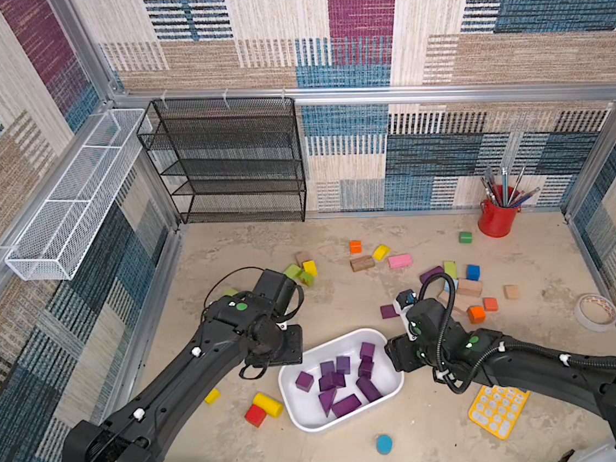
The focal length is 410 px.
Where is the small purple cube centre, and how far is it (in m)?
(304, 381), 0.896 m
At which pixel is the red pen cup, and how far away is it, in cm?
(496, 222), 116.8 cm
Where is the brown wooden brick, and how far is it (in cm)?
(361, 262), 110.6 cm
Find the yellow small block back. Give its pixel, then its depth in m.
(382, 251), 1.141 m
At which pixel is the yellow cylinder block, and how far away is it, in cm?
(272, 407), 86.0 cm
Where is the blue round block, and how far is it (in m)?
(385, 444), 0.813 m
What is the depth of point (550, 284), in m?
1.072
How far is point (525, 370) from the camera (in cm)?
56.0
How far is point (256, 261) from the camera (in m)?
1.132
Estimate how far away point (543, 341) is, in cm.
96.3
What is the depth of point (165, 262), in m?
1.193
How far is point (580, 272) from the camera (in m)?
1.098
